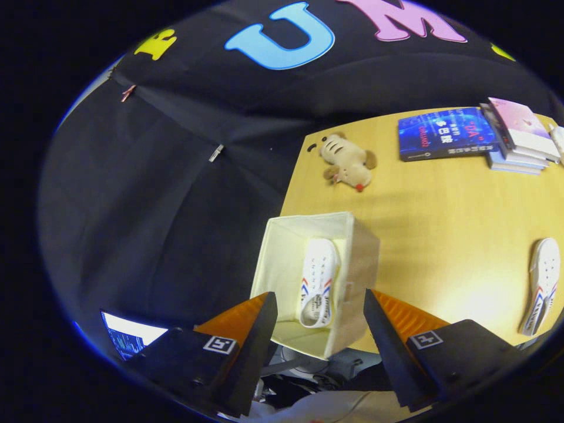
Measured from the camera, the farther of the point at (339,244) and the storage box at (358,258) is the point at (339,244).
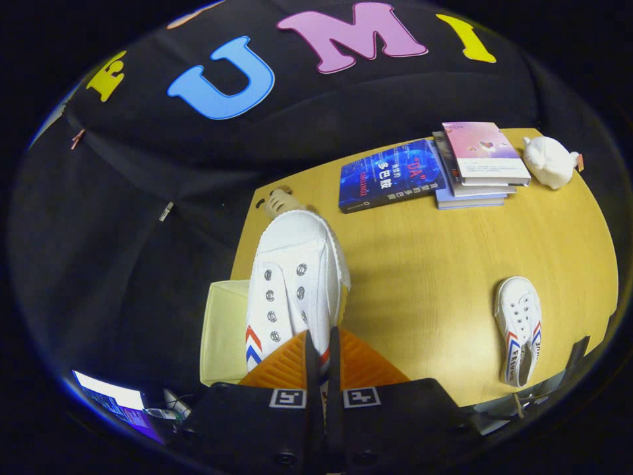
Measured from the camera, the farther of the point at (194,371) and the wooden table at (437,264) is the point at (194,371).
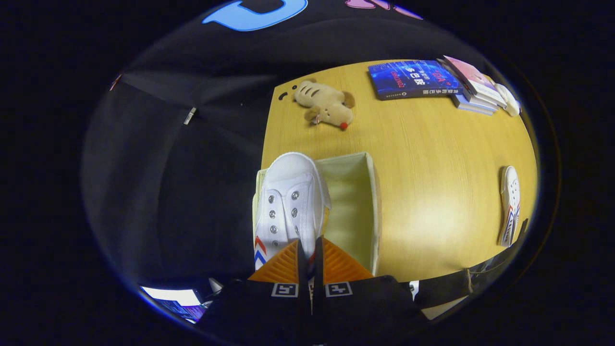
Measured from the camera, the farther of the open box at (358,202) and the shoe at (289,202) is the open box.
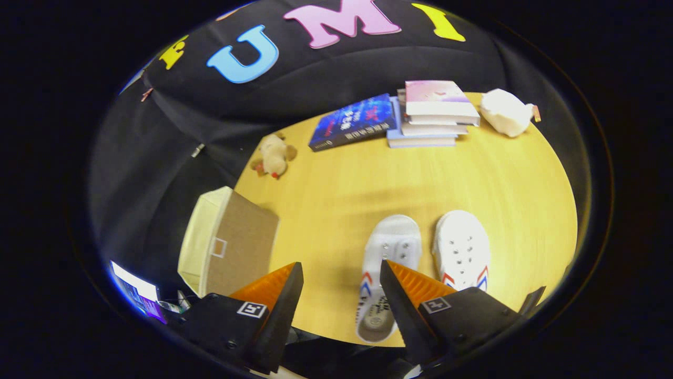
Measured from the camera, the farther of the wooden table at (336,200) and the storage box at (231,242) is the wooden table.
